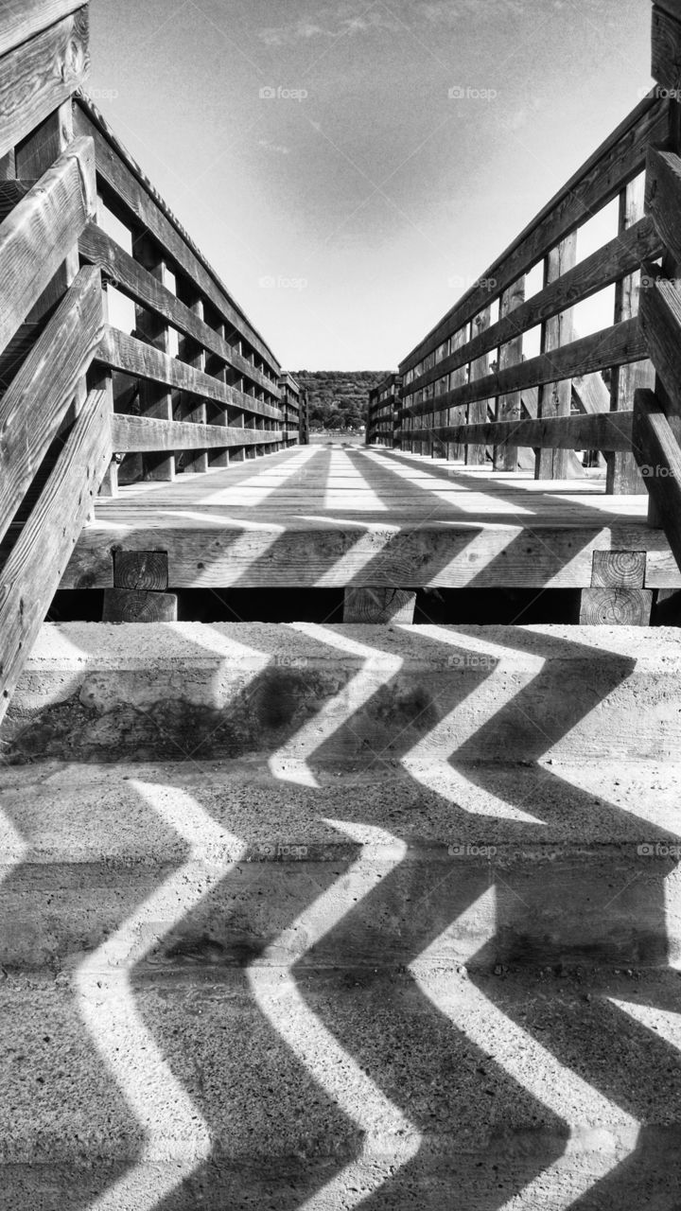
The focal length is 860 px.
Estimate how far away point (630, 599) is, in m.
1.840
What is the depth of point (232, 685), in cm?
158.2
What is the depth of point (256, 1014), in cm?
127.5
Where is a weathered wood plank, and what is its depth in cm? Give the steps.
Pixel: (635, 371)
Opposite edges: (620, 494), (637, 177)
Size in pixels = √((637 − 620)² + (494 − 177)²) = 317 px
Physical size ≈ 91.2 cm
Distance from the camera = focal length × physical size ÷ size in pixels = 860 × 91.2 ÷ 317 = 247.4 cm
